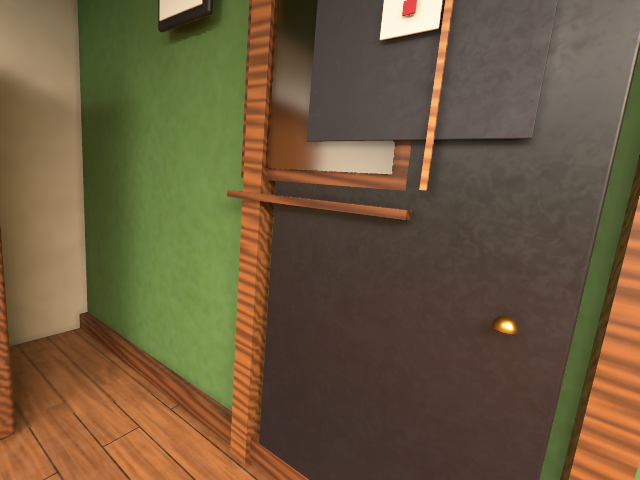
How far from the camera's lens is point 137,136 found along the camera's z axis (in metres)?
2.034

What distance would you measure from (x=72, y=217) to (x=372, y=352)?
2.702m

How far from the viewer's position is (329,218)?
118.5 centimetres

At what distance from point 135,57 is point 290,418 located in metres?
2.280

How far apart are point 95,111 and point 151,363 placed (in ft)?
6.222

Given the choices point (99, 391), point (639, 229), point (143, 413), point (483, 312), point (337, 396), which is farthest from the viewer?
point (99, 391)

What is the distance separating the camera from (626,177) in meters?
0.763

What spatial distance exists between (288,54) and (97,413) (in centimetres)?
214.6

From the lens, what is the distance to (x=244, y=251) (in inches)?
55.94

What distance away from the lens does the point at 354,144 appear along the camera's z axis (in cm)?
109.0

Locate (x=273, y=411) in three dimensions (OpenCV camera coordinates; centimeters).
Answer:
(-21.5, 79.5, 144.4)

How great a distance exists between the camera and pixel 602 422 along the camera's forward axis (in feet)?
2.486

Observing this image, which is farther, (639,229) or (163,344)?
(163,344)

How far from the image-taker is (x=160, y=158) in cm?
190.5

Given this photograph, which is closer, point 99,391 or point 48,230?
point 99,391

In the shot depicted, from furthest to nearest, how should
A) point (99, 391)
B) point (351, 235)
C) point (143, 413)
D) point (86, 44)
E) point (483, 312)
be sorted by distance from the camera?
1. point (86, 44)
2. point (99, 391)
3. point (143, 413)
4. point (351, 235)
5. point (483, 312)

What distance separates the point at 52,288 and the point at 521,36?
3312 mm

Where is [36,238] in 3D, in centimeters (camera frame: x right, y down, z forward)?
(-217.2, -1.1, 238.7)

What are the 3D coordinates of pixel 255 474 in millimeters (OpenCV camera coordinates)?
(-310, 1128, 1499)

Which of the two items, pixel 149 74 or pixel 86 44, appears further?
pixel 86 44

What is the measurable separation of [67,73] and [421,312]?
3.040m

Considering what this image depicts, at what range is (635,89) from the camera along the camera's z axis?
742mm

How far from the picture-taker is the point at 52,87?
2322mm
